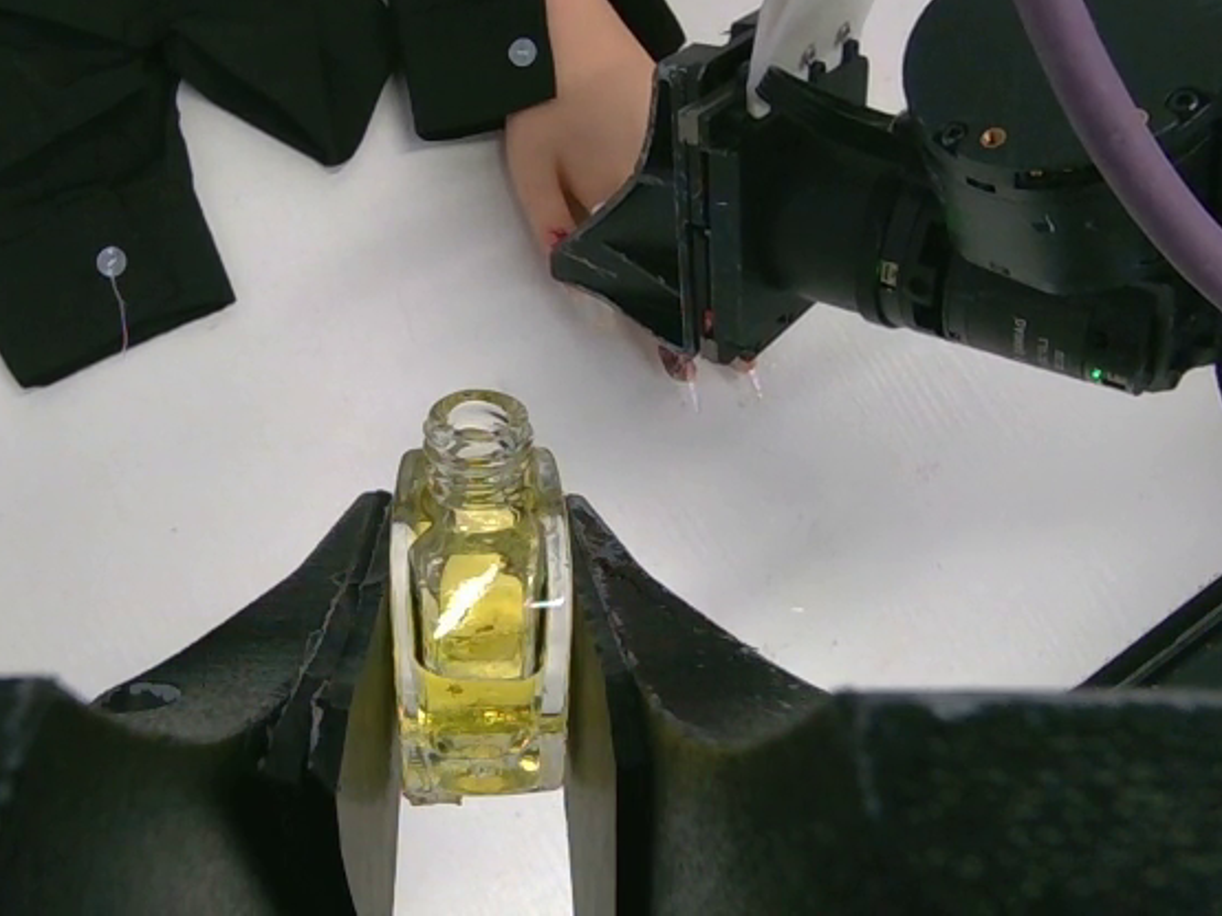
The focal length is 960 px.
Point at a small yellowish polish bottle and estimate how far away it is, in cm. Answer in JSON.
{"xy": [478, 509], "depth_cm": 11.5}
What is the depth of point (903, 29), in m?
0.486
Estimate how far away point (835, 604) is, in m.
0.395
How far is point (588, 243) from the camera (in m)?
0.354
